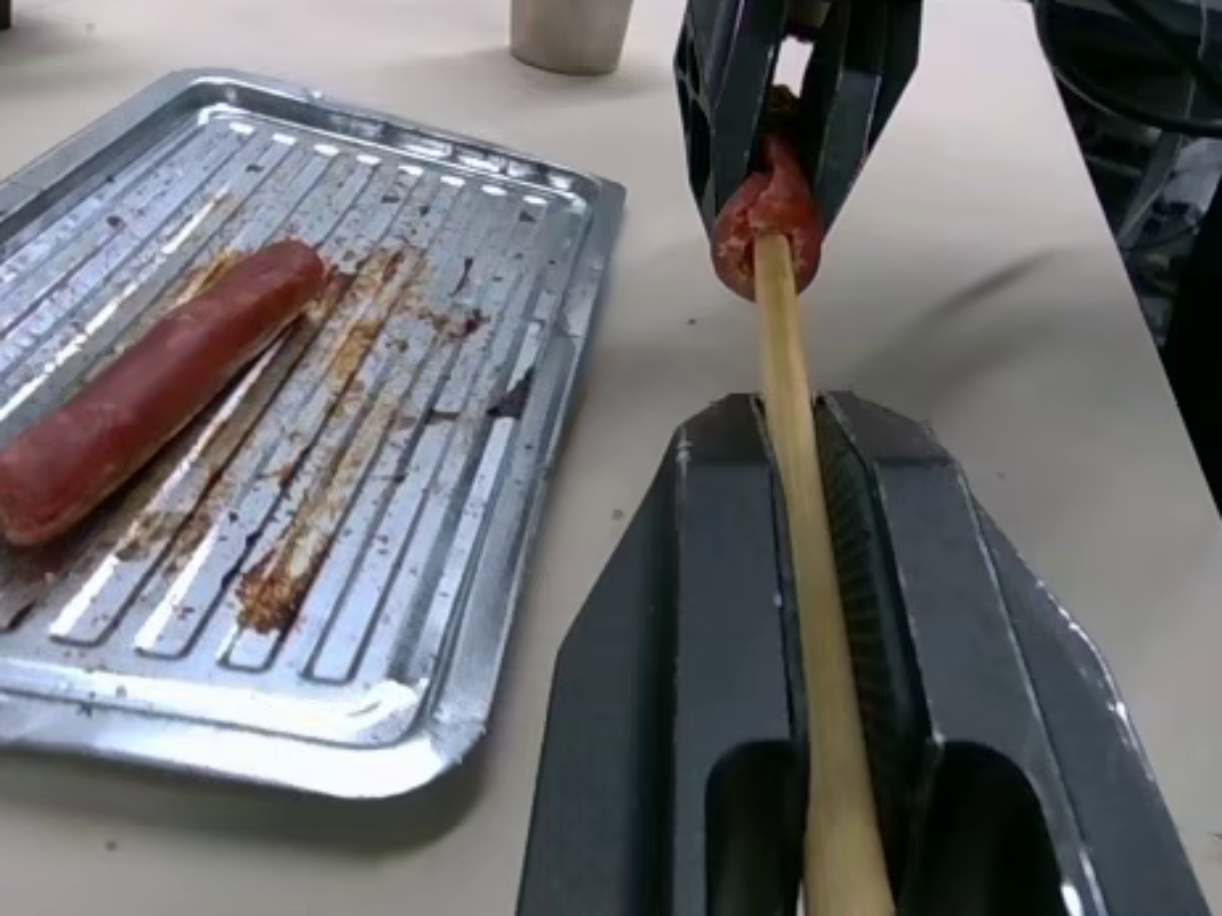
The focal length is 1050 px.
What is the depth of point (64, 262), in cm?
23.3
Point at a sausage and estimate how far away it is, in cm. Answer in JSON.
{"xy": [67, 465], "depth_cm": 16.9}
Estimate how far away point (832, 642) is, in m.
0.073
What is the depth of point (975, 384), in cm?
28.0
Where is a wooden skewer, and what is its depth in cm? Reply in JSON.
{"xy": [848, 890], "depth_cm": 6.2}
